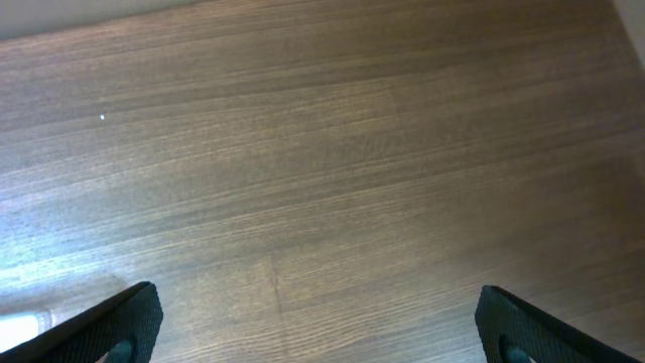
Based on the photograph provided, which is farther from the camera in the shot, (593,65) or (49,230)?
(593,65)

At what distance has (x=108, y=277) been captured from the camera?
304mm

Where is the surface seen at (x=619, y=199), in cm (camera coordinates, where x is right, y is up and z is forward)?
(33.2, -2.1, 35.8)

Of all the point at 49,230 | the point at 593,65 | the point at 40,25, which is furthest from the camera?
the point at 593,65

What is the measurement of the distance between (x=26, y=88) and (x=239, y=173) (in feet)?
0.770

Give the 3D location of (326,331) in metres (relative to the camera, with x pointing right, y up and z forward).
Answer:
(0.006, -0.144, 0.310)

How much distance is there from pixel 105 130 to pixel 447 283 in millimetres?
379

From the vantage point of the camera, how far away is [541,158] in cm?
36.0

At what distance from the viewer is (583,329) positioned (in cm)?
32.9

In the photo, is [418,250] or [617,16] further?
[617,16]

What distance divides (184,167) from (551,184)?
39.1cm

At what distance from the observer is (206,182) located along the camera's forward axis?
12.89 inches

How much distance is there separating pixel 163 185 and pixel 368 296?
0.230 m

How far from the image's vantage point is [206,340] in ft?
0.987

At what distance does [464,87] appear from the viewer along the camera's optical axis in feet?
1.210

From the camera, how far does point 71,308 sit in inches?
11.69

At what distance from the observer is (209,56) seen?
35.2cm

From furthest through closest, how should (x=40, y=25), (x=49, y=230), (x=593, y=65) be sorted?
1. (x=593, y=65)
2. (x=40, y=25)
3. (x=49, y=230)

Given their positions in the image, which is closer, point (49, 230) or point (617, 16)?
point (49, 230)

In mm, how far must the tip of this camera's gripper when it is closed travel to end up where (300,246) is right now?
231

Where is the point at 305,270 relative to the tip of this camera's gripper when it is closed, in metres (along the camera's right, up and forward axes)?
(-0.013, -0.053, 0.224)

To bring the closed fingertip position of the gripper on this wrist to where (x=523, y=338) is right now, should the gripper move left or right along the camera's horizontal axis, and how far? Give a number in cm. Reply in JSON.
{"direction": "right", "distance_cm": 4.7}

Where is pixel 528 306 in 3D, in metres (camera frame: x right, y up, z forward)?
(0.050, -0.030, 0.077)

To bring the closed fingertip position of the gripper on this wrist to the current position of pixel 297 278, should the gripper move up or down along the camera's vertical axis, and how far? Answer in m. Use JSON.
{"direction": "down", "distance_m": 0.061}

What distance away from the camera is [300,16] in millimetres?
369

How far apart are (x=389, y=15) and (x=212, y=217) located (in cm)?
30.0

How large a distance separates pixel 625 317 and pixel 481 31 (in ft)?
1.128
